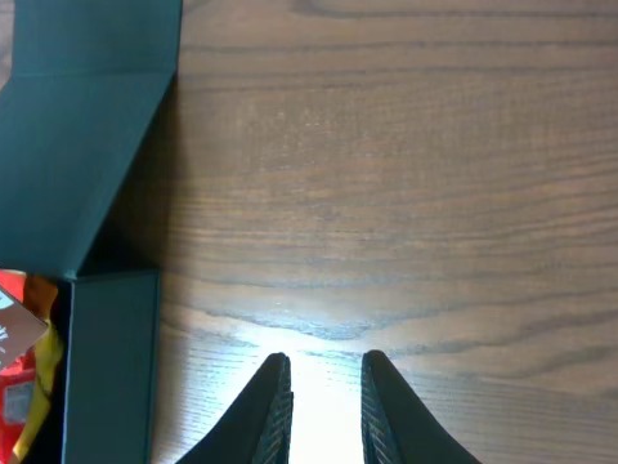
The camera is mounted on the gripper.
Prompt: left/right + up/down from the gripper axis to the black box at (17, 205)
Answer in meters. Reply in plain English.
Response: To center the black box at (17, 205) on the tool axis, the gripper moves 0.233 meters left and 0.043 meters down.

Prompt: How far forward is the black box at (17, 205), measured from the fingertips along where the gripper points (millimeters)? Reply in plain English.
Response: Only counting the approach direction, the black box at (17, 205) is forward of the fingertip plane by 221 millimeters.

